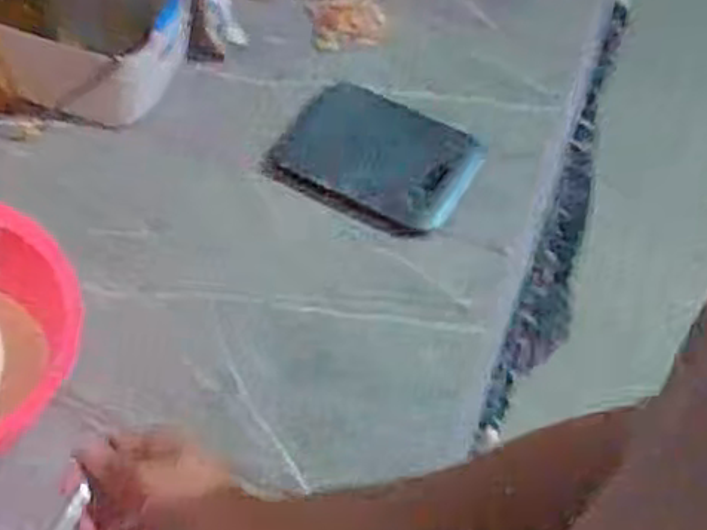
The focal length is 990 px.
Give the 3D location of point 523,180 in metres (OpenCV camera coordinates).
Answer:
(0.164, -0.082, 0.986)

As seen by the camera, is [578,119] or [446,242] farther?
[578,119]

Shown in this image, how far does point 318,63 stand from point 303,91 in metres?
0.03

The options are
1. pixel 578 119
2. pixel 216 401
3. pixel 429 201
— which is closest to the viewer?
pixel 216 401

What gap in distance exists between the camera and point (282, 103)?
3.393 feet

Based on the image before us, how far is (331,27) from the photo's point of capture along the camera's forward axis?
106.7 cm

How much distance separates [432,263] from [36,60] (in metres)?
0.41

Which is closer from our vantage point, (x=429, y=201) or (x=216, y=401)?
(x=216, y=401)

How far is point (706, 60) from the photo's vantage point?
1.11 meters

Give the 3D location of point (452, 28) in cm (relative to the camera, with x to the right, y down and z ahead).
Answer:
(10.7, -25.9, 110.7)

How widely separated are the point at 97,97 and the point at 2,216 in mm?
218

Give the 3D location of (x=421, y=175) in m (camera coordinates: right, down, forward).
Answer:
(0.062, -0.083, 0.939)

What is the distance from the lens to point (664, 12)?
1.11 metres

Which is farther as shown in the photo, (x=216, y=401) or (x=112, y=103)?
(x=112, y=103)

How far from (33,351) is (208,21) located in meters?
0.39

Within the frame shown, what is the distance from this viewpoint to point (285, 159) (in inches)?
37.47

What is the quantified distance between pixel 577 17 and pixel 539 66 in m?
0.09

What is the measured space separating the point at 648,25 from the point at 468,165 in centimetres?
31.8

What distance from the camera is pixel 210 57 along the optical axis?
0.98 metres

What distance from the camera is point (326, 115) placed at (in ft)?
3.13

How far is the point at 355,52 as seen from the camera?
1068 mm

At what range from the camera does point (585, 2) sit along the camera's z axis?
3.855 ft

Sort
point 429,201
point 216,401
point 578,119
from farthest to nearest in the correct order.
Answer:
point 578,119, point 429,201, point 216,401
